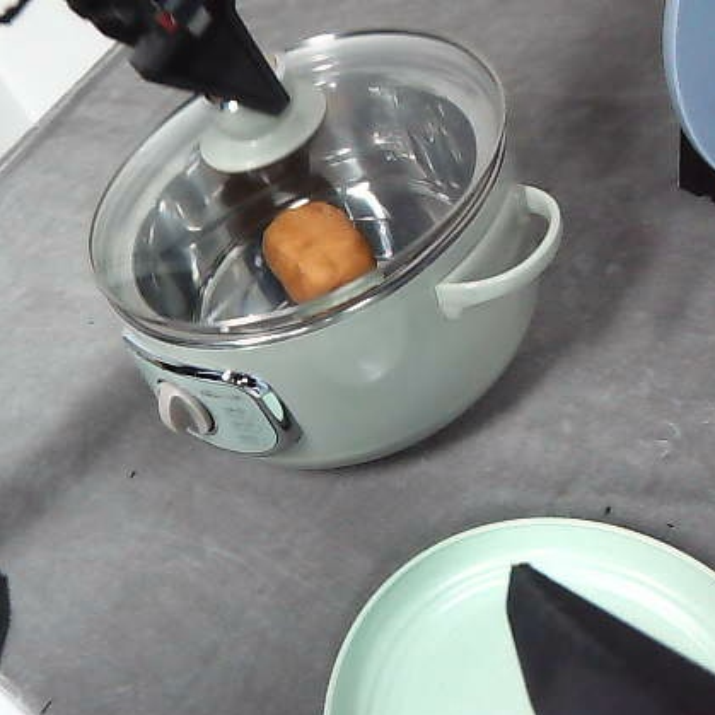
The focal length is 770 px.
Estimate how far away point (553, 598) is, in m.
0.112
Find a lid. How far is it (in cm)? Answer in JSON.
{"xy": [405, 149], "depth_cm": 48.6}
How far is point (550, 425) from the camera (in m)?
0.434
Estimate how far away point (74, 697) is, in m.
0.452
